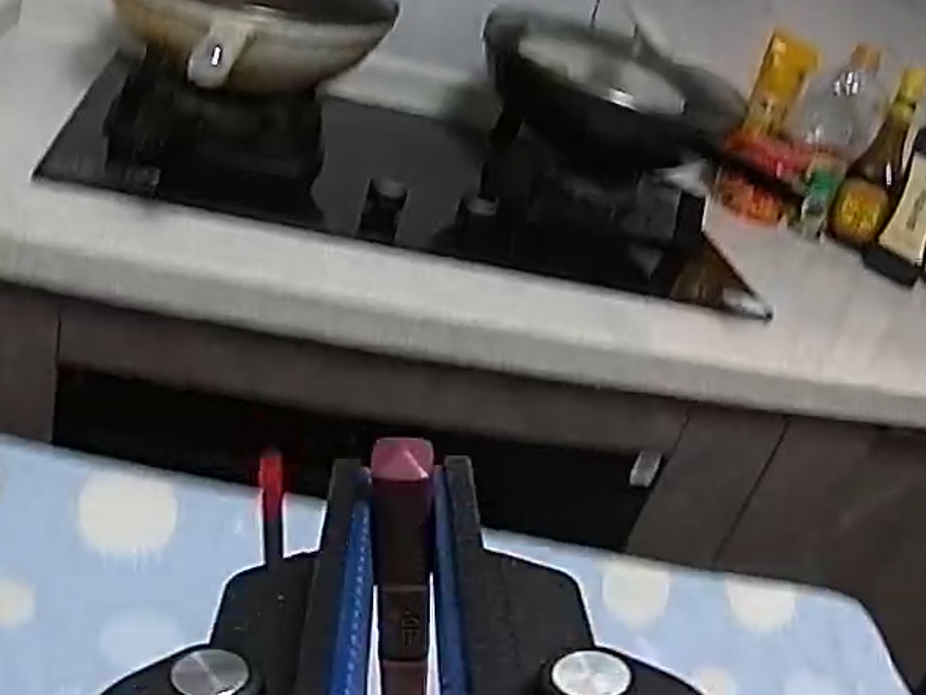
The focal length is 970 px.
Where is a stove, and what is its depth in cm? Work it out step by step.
Location: (298, 159)
Endpoints: (76, 110), (705, 234)
Span in pixels = √((705 − 76)² + (234 − 110)²) = 641 px
Real span ≈ 71.2 cm
Distance from the camera = focal length × real span / span in pixels = 970 × 71.2 / 641 = 107.7 cm
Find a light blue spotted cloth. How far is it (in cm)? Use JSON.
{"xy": [44, 572], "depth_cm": 51.4}
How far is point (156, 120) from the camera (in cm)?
98.2
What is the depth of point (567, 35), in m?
1.07
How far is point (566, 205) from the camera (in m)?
1.08
